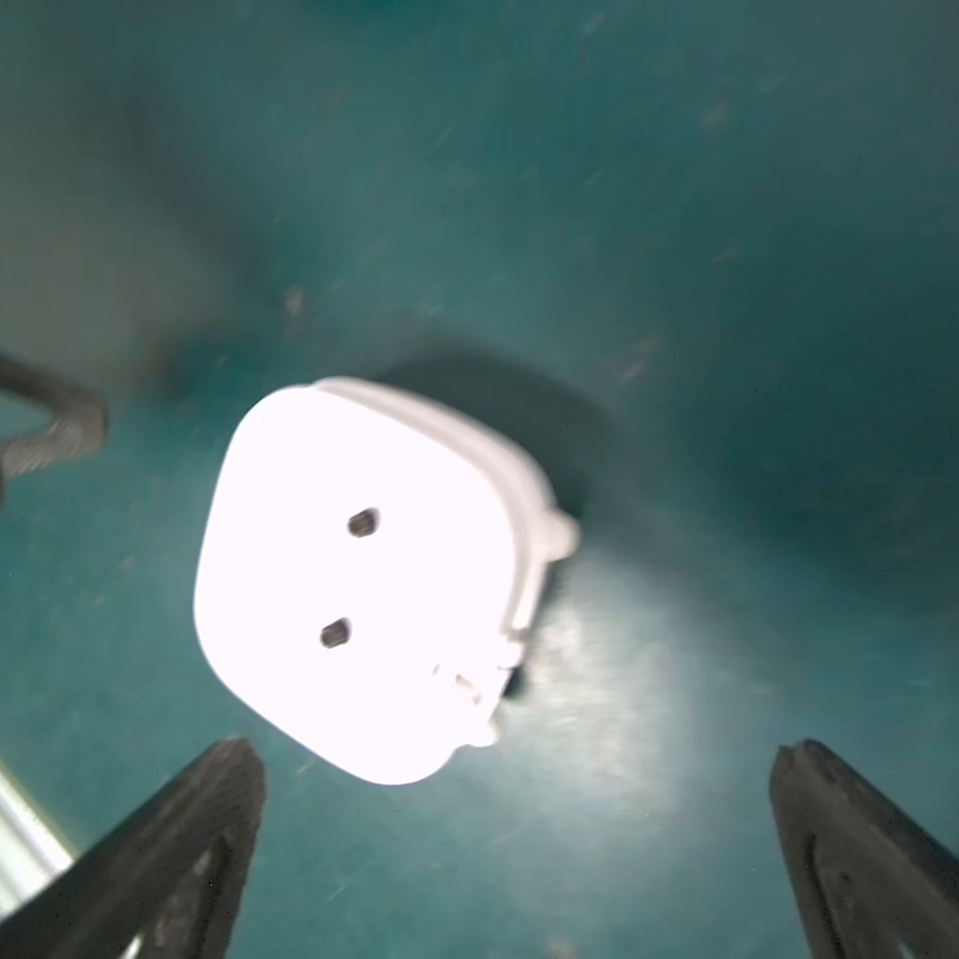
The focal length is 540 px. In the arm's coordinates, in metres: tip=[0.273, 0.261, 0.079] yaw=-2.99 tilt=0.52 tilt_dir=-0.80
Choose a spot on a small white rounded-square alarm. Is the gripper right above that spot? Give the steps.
Small white rounded-square alarm: at (389, 527)
Spot straight below the gripper: (591, 636)
Offset right in the picture: about -0.048 m
Offset up in the picture: about 0.034 m
Picture right, in the arm's axes = (cos(yaw), sin(yaw)) = (cos(-2.99), sin(-2.99)) = (-0.989, -0.151)
Picture up, in the arm's axes = (-sin(yaw), cos(yaw)) = (0.151, -0.989)
Move = offset right * picture right + offset up * picture up = -0.048 * (-0.989, -0.151) + 0.034 * (0.151, -0.989) = (0.053, -0.026) m
Target = tip + move = (0.273, 0.261) + (0.053, -0.026) = (0.326, 0.235) m
Distance to move = sqrt(0.053^2 + (-0.026)^2) = 0.059 m
Lined up (within 0.02 m)? 0.059 >= 0.02, so no
